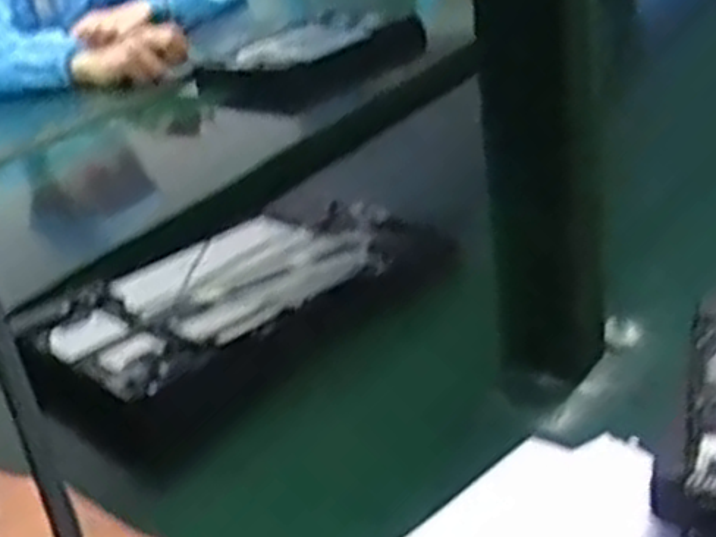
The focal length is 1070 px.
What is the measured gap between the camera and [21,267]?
169.1 centimetres

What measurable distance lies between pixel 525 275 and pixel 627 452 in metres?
0.099

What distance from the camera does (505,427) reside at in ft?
1.666

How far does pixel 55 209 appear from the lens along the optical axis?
1612 mm

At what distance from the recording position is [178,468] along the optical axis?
1.846ft

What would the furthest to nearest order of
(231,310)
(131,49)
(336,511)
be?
(131,49) → (231,310) → (336,511)

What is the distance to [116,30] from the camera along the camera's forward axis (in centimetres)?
139.0

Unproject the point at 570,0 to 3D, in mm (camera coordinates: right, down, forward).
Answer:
(87, -109, 438)

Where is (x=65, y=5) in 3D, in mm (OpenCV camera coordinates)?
(-420, -378, 1547)

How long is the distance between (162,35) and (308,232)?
1.837 feet

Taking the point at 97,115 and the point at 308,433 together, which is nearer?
the point at 308,433

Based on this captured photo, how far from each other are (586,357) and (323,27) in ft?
2.780

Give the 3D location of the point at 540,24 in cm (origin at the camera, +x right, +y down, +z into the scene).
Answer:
(7.7, -10.2, 45.0)

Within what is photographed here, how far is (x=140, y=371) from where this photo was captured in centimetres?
56.4

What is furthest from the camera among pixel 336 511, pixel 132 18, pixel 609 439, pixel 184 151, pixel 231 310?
pixel 184 151

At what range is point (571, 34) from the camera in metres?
0.446

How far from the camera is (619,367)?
546 mm

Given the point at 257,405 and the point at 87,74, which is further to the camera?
the point at 87,74

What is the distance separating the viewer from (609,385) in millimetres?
532

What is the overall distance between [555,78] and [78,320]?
0.330 meters

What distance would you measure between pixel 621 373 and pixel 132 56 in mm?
820

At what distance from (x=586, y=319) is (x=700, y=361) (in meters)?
0.090

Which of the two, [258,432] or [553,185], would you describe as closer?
[553,185]
